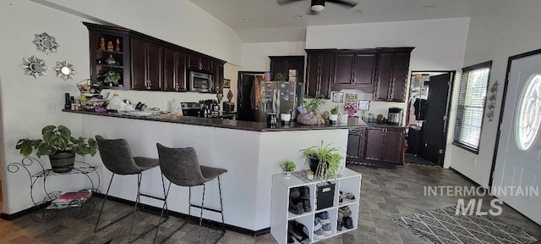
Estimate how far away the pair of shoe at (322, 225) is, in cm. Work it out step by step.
Edges: (321, 212), (323, 238)
Actual size parallel to the image plane ~ 26.9 cm
Size in the image = sqrt((323 - 321)**2 + (238 - 212)**2) = 26 px
Focal length ~ 240 px
Depth = focal length * actual size / size in the image = 240 * 26.9 / 26 = 248.3 cm
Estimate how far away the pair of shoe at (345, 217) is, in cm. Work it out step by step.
Edges: (346, 206), (346, 229)
Actual size parallel to the image plane ~ 24.8 cm
Size in the image = 229 - 206 = 23 px
Depth = focal length * actual size / size in the image = 240 * 24.8 / 23 = 258.8 cm
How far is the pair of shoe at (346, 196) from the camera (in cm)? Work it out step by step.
Edges: (338, 197), (355, 197)
Actual size parallel to the image plane ~ 18.1 cm
Size in the image = 355 - 338 = 17 px
Depth = focal length * actual size / size in the image = 240 * 18.1 / 17 = 255.5 cm
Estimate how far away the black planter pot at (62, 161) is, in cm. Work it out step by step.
Edges: (49, 161), (75, 161)
Actual size parallel to the image plane ~ 28.2 cm
Size in the image = 75 - 49 = 26 px
Depth = focal length * actual size / size in the image = 240 * 28.2 / 26 = 260.3 cm
